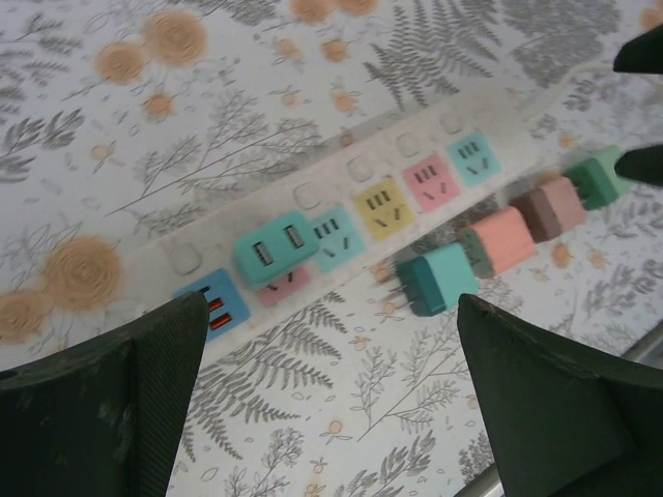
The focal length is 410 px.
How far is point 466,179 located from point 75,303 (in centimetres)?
27.1

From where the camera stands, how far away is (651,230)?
37.3 centimetres

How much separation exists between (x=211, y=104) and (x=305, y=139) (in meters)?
0.070

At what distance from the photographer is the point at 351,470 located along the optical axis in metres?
0.271

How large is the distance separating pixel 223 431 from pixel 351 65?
27.9 cm

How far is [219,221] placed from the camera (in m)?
0.242

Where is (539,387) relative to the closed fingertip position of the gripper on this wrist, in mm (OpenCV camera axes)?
(45, 12, -61)

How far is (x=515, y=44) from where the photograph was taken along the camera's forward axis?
364 millimetres

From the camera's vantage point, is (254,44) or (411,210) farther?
(254,44)

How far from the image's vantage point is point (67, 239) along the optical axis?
0.247 metres

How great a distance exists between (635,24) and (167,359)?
53.4 cm

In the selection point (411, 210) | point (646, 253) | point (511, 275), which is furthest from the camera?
point (646, 253)

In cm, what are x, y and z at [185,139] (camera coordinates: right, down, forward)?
(-9.6, -7.5, 27.5)

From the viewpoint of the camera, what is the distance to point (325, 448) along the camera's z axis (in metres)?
0.268

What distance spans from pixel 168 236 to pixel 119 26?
15.9 centimetres

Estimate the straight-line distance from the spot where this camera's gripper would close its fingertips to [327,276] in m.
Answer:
0.106

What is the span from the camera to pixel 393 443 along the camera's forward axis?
0.281 m

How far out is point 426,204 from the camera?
28.1cm

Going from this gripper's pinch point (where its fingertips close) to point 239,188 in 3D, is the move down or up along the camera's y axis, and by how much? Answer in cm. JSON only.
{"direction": "up", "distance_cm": 6.0}

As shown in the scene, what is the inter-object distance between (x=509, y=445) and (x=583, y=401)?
0.039 m

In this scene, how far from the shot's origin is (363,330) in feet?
0.942

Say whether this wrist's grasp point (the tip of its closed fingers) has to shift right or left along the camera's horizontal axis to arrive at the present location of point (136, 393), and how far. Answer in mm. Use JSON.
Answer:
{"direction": "left", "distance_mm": 47}

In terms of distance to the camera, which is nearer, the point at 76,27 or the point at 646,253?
the point at 76,27

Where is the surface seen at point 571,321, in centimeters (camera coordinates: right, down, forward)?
(20.3, 6.0, 33.5)

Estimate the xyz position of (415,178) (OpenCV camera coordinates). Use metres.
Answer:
(0.061, -0.049, 0.282)

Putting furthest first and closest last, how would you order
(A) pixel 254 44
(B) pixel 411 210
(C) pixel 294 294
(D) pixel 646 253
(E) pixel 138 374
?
1. (D) pixel 646 253
2. (A) pixel 254 44
3. (B) pixel 411 210
4. (C) pixel 294 294
5. (E) pixel 138 374

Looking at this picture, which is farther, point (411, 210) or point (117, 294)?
point (411, 210)
